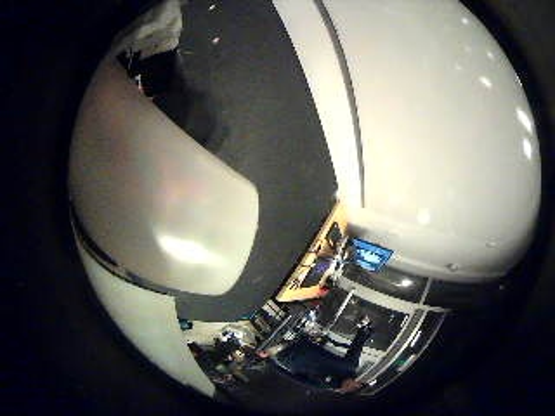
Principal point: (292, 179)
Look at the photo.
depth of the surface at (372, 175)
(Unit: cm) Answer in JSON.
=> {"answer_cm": 62.6}
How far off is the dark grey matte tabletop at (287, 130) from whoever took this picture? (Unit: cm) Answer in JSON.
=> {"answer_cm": 40.6}
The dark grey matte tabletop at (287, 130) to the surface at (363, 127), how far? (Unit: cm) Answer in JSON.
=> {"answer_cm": 31.3}
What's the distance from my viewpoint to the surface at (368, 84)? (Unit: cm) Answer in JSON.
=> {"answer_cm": 34.8}
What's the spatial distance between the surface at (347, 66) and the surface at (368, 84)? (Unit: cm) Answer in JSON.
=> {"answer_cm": 9.3}
